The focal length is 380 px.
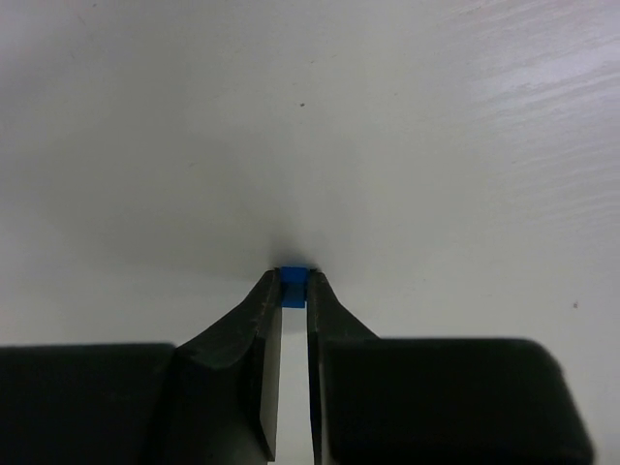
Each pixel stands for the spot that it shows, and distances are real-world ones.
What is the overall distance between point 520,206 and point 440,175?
30mm

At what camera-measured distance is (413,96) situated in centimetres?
10.1

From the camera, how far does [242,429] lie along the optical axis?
0.067 meters

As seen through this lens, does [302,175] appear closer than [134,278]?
Yes

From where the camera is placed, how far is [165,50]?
97 millimetres

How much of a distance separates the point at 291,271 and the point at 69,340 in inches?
5.07

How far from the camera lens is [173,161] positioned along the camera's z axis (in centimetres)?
11.8

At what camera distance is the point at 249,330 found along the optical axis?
87 mm

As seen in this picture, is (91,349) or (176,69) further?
(176,69)

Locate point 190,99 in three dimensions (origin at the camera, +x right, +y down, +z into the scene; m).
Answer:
(-0.034, -0.037, 0.105)

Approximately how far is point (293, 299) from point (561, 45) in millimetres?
113

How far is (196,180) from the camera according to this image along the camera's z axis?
122mm

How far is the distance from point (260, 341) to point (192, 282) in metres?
0.079

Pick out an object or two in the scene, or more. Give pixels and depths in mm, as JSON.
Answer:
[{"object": "small blue plastic lego brick", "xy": [292, 290], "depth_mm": 144}]

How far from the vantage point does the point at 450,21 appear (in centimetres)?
8.9

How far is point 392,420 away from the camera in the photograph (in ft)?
0.098

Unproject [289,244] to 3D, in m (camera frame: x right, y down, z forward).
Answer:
(-0.009, 0.004, 0.138)

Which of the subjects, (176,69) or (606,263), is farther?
(606,263)
